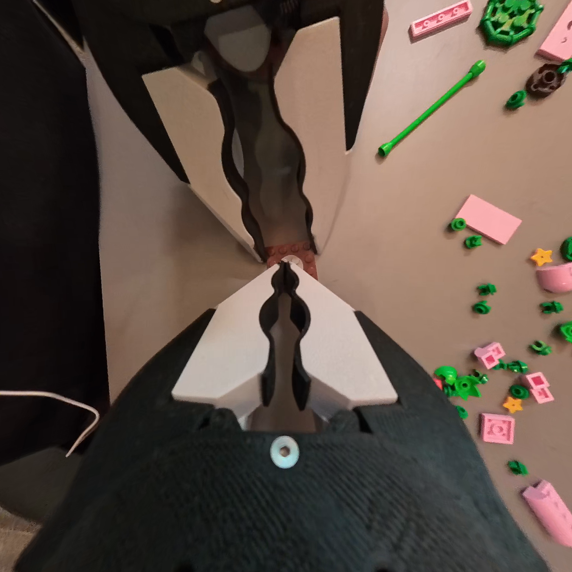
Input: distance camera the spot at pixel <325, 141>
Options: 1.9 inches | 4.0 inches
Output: 4.0 inches
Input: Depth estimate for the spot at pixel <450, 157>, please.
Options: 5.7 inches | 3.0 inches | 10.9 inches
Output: 5.7 inches
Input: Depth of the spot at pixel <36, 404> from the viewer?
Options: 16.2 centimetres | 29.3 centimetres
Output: 16.2 centimetres
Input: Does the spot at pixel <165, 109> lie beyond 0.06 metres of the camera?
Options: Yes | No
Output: Yes
